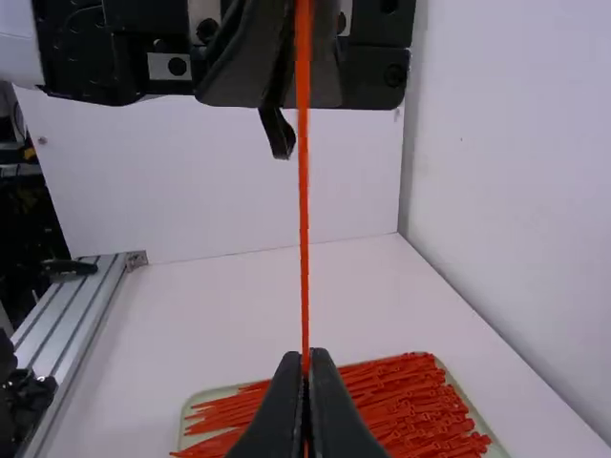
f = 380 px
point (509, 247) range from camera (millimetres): 602
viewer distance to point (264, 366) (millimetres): 563
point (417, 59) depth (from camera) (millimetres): 828
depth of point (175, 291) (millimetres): 752
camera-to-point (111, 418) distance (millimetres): 488
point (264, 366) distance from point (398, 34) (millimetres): 517
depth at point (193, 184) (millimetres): 800
